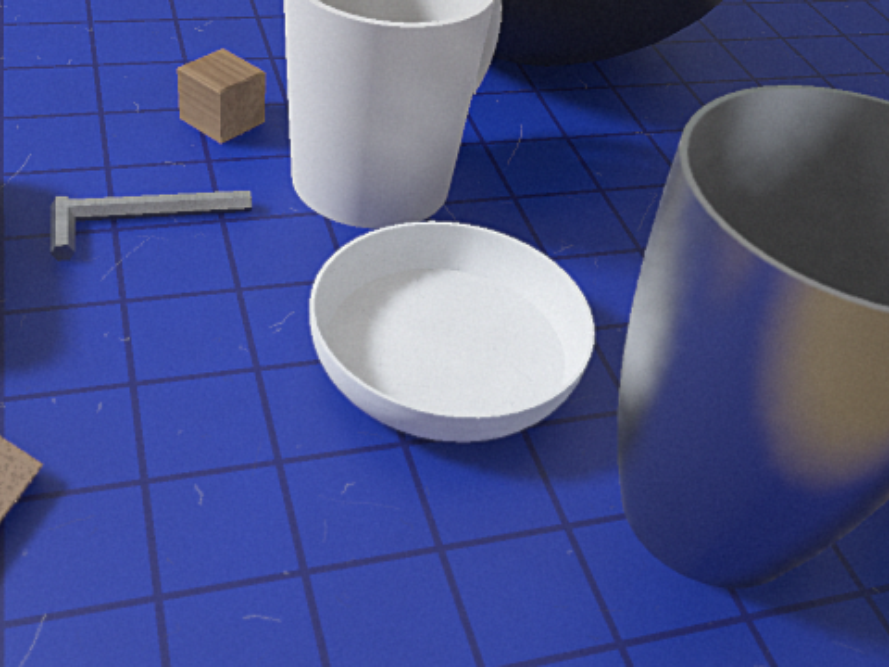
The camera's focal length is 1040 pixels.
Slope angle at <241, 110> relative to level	90 deg
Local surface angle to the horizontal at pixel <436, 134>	86 deg
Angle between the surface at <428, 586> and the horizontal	0 deg
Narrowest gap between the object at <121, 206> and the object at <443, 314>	5.6cm
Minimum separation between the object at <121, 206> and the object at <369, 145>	1.9cm
